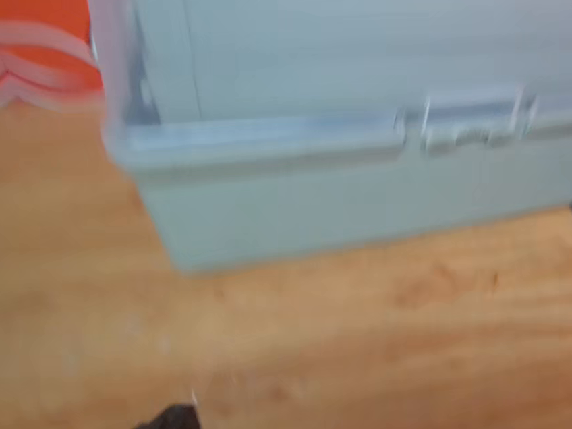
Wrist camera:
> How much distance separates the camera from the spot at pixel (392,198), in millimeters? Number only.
326
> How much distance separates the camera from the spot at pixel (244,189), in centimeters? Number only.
30.3
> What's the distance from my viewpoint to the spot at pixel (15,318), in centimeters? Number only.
34.6
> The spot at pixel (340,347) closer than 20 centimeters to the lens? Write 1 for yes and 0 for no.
0
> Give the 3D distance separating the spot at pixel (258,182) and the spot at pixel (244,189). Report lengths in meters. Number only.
0.010
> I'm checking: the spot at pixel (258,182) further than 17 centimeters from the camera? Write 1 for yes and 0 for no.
1
